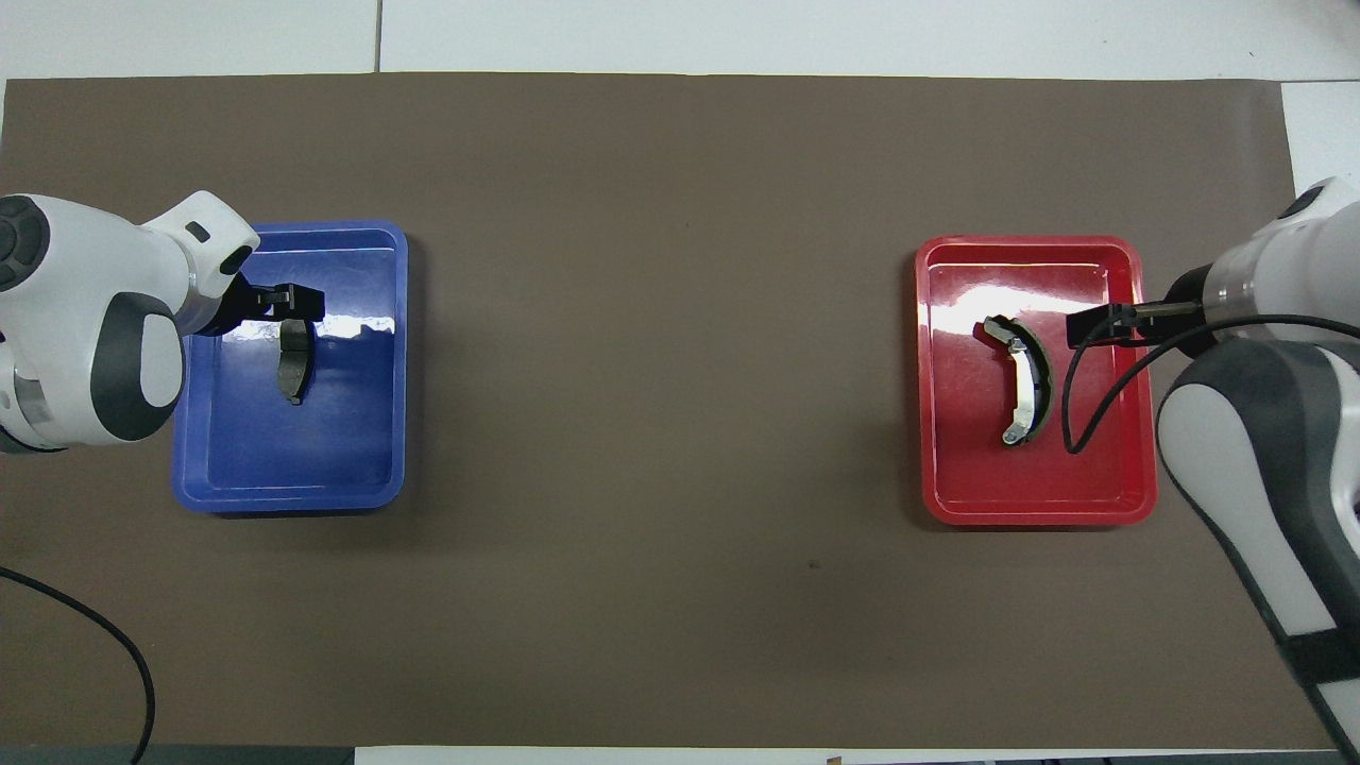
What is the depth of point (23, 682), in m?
0.818
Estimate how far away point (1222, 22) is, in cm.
91.7
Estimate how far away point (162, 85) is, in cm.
91.3
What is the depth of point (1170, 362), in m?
0.853
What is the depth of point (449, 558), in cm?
84.0
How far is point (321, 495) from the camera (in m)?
0.823
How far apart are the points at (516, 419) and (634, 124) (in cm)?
38.6
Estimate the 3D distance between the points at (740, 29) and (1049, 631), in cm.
80.6
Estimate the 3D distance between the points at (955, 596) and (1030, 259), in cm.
40.6
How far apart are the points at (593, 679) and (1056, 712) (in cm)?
51.9
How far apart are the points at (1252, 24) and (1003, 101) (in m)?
0.335
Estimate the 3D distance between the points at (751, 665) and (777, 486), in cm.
20.3
